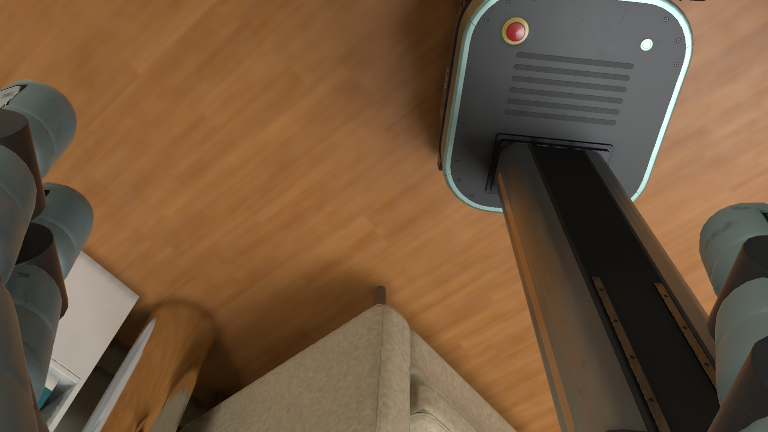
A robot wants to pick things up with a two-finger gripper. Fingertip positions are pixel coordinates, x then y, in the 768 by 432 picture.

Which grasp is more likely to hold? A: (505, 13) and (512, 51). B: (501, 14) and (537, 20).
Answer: A

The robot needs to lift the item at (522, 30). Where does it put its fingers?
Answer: [[501, 40], [529, 21]]

